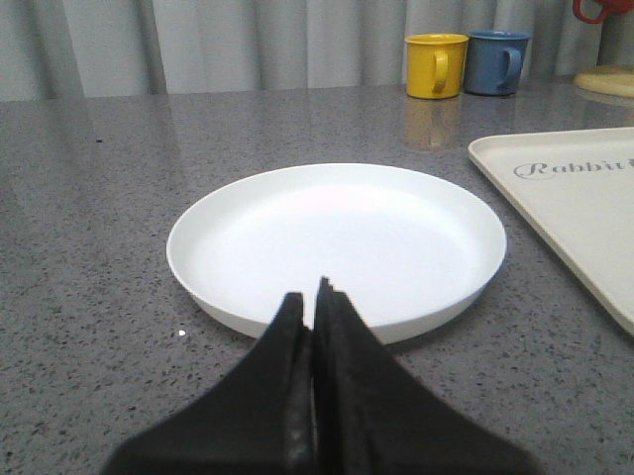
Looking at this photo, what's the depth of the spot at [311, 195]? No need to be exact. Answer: Depth: 35 centimeters.
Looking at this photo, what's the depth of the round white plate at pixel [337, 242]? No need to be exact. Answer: Depth: 29 centimeters.
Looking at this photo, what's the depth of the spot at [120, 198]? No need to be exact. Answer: Depth: 37 centimeters.
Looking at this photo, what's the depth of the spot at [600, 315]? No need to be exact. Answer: Depth: 22 centimeters.
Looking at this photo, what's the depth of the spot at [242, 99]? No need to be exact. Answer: Depth: 65 centimeters.
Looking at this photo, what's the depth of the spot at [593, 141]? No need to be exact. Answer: Depth: 41 centimeters.
